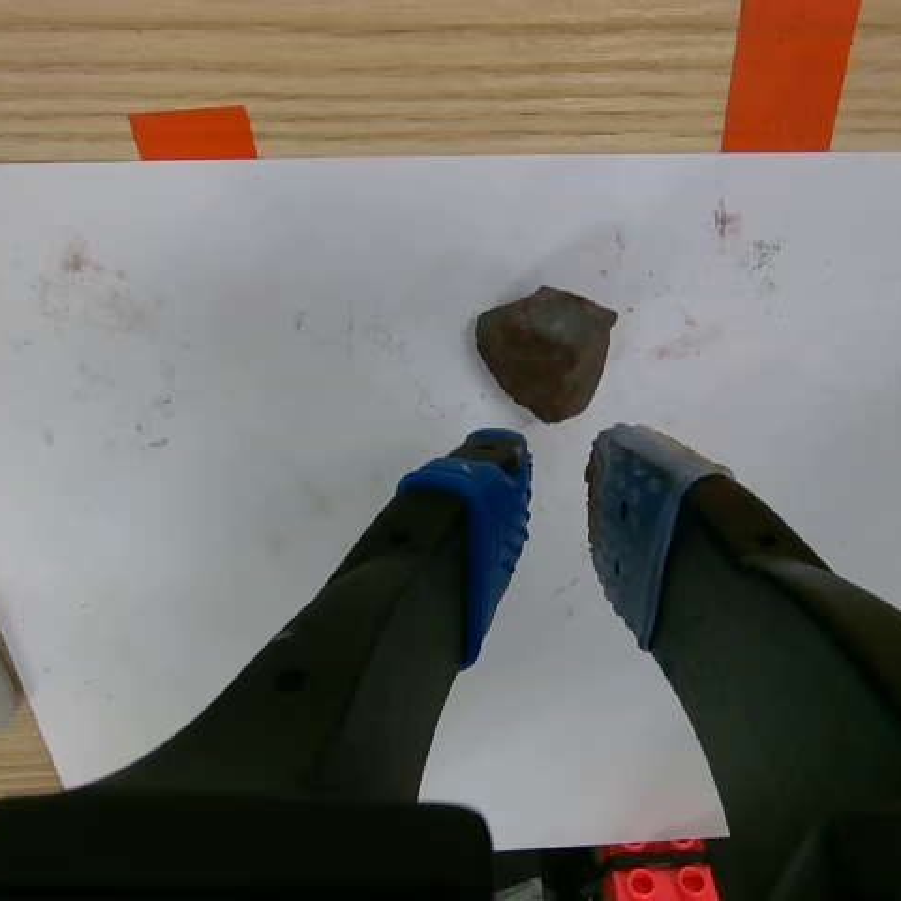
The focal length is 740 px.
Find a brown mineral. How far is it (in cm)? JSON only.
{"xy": [545, 350], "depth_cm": 12.9}
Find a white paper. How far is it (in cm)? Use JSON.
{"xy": [173, 376], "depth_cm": 14.6}
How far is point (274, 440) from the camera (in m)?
0.155
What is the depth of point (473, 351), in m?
0.148
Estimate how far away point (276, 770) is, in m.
0.070
